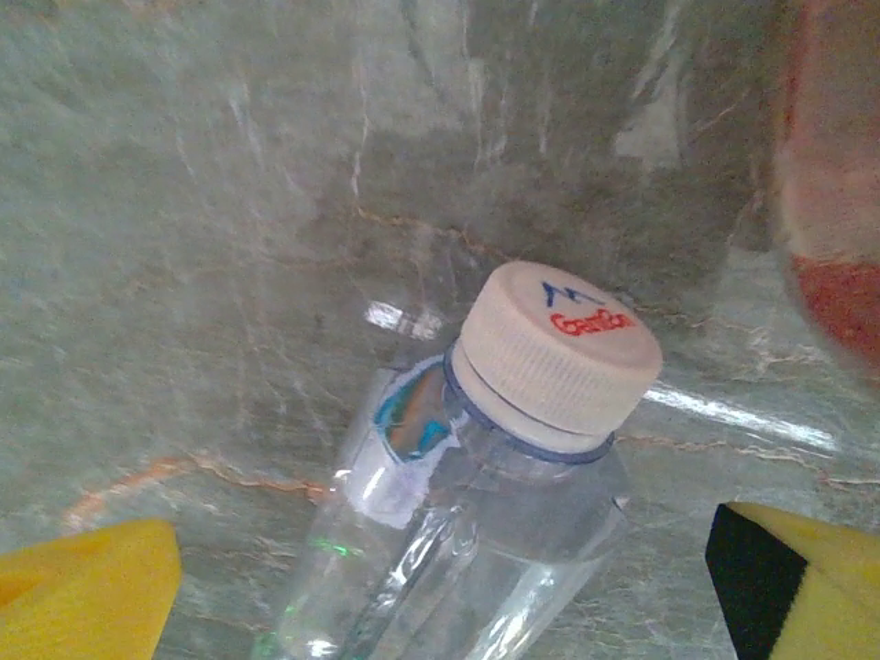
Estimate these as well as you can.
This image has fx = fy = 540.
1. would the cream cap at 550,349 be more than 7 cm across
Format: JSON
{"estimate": false}
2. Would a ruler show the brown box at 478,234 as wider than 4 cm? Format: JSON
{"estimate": null}
